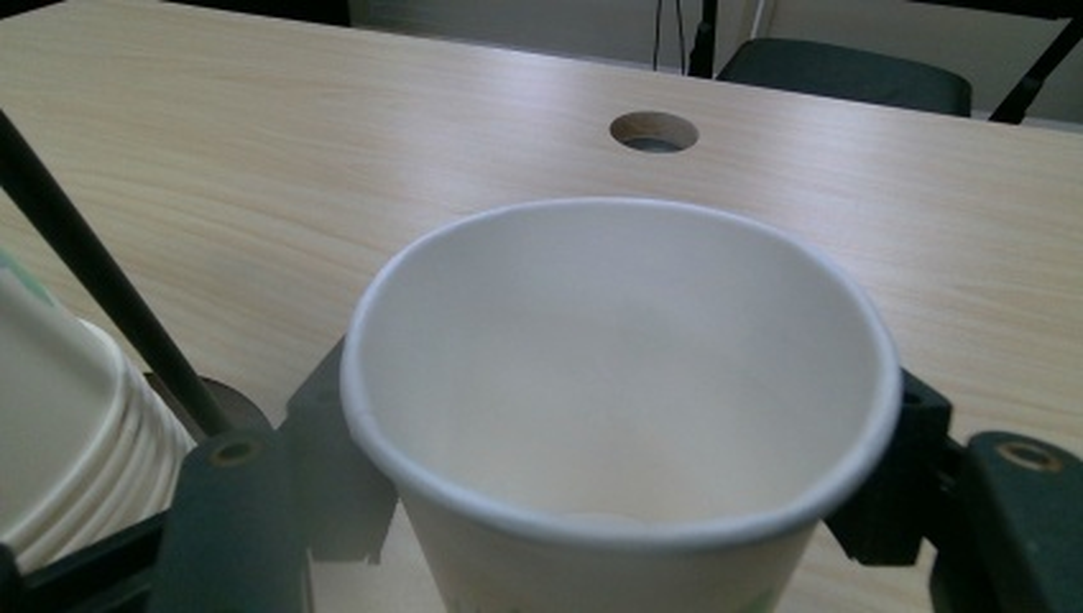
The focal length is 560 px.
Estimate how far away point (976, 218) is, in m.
0.25
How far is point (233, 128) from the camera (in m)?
0.32
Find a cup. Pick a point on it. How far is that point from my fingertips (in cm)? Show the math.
Where the fingertips would meet: at (583, 348), depth ≈ 11.2 cm
Cup: at (621, 363), depth ≈ 9.6 cm
Forward = object depth - fingertip depth = 9.6 - 11.2 = -1.6 cm
Right of the fingertips ≈ 0.5 cm
Down from the fingertips ≈ 0.2 cm
Total distance = √(forward² + right² + down²) = √((-1.6)² + 0.5² + 0.2²) = 1.7 cm
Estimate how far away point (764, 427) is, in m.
0.08
